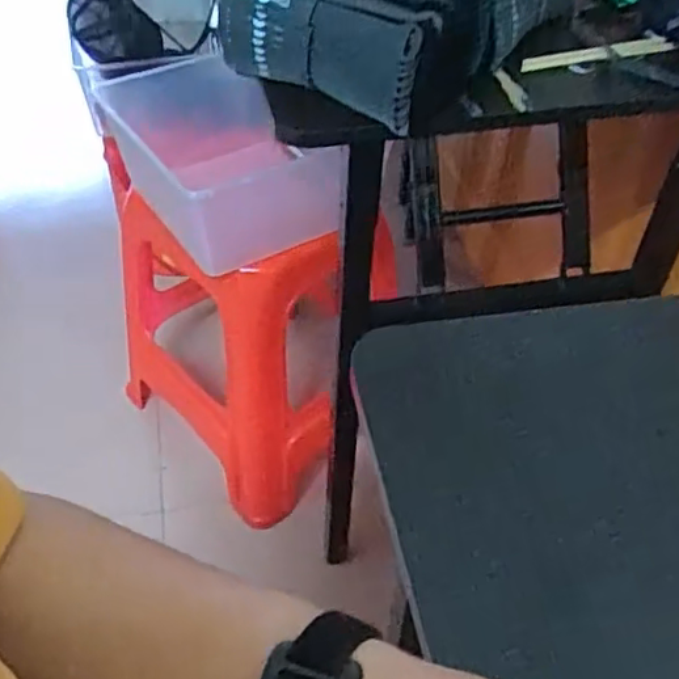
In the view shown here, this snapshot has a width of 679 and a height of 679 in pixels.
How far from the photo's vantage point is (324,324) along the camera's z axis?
1.395 metres

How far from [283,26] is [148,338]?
27.02 inches

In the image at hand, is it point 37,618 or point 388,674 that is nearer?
point 388,674

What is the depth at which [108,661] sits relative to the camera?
301 mm

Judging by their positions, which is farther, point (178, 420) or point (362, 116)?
point (178, 420)

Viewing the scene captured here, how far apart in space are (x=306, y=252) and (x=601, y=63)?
38.8cm

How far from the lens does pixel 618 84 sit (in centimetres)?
68.9

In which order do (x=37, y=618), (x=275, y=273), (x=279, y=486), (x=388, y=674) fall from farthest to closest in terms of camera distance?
(x=279, y=486) → (x=275, y=273) → (x=37, y=618) → (x=388, y=674)

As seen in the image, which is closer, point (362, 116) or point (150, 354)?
point (362, 116)

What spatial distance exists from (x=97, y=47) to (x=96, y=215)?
482 millimetres

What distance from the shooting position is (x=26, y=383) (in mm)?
1766

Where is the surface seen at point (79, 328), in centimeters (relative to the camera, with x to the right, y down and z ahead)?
(-59.5, -2.5, 170.9)

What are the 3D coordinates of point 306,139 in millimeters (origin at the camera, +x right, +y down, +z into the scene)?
(-28, -167, 631)

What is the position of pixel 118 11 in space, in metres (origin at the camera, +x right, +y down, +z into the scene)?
(-0.378, -0.561, 1.272)

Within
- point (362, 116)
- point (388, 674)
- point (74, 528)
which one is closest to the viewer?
point (388, 674)

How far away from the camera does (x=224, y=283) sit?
0.915m

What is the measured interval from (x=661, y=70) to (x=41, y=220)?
1491 mm

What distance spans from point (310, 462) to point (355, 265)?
1.361 feet

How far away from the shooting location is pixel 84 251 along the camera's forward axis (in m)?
1.719

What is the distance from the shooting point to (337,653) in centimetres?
27.6

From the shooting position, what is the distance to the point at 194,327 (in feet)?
4.645

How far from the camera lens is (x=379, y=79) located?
602 millimetres

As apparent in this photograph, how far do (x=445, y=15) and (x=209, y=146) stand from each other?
1.817ft
